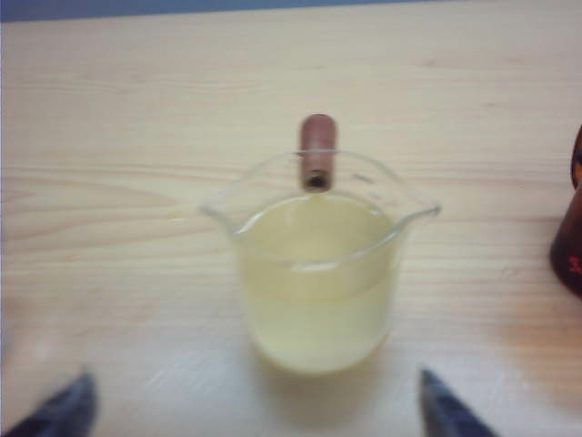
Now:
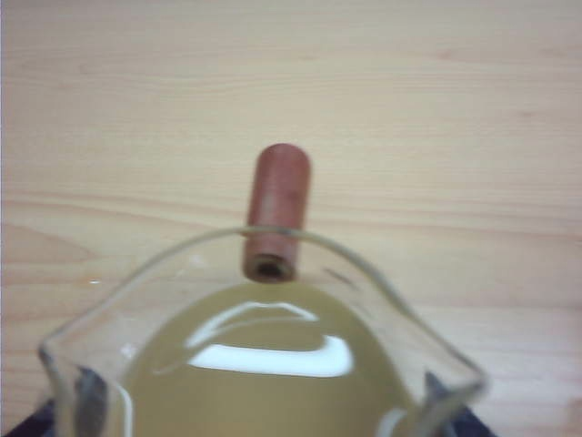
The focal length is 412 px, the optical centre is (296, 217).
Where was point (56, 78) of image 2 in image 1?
[115, 85]
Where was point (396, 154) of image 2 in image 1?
[392, 133]
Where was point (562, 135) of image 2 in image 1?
[516, 118]
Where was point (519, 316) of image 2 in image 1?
[477, 227]
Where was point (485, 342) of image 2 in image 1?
[453, 241]
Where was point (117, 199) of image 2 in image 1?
[185, 167]
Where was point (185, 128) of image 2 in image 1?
[227, 120]
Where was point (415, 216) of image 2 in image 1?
[406, 172]
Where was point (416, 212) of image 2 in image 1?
[407, 170]
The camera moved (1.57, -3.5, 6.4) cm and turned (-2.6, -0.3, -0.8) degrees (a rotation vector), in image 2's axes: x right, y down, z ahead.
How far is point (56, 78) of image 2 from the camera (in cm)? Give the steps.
In image 1: (115, 85)
Lens distortion: small
With the camera's turn undone = (115, 85) rotated by (2.6, 0.3, 0.8) degrees = (117, 62)
Parallax in x = 117 - 56 = 61 px
Pixels from centre = 117 - 296 = -179 px
Depth = (focal length * move right - pixels from centre * move ahead) / parallax = (412 * 1.57 - (-179) * 6.4) / 61 = (646.84 - (-1145.6)) / 61 = 1792.44 / 61 = 29.4 cm
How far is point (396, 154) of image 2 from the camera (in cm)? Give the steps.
In image 1: (392, 133)
Lens distortion: small
With the camera's turn undone = (392, 133) rotated by (2.6, 0.3, 0.8) degrees = (397, 115)
Parallax in y = 115 - 154 = -39 px
Pixels from centre = 115 - 217 = -102 px
Depth = (focal length * move down - pixels from centre * move ahead) / parallax = (412 * (-3.5) - (-102) * 6.4) / (-39) = (-1442 - (-652.8)) / (-39) = -789.2 / (-39) = 20.2 cm
